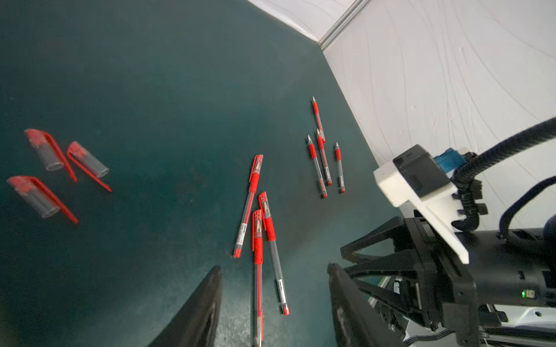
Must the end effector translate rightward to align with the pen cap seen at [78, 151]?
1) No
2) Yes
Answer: 1
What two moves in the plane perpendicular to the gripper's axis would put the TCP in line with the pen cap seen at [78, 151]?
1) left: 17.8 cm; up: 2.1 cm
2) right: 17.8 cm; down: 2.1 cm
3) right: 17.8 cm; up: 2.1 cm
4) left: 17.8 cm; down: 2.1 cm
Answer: 1
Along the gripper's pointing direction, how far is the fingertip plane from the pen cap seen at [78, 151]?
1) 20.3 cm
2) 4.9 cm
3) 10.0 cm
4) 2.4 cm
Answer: 3
